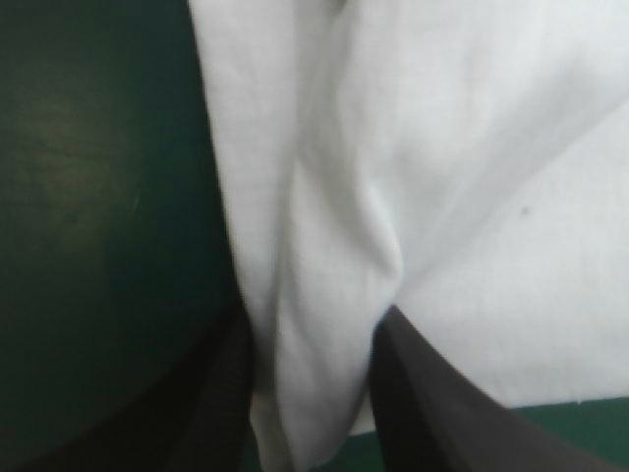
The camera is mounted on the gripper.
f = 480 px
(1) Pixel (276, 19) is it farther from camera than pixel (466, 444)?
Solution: Yes
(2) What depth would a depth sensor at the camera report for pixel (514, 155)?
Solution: Approximately 10.8 cm.
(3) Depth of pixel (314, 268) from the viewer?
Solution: Looks like 10.4 cm.
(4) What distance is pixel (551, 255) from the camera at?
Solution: 12.0 cm from the camera.
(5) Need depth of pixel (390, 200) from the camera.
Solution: Around 10.3 cm.
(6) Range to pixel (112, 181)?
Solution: Depth: 10.0 cm.
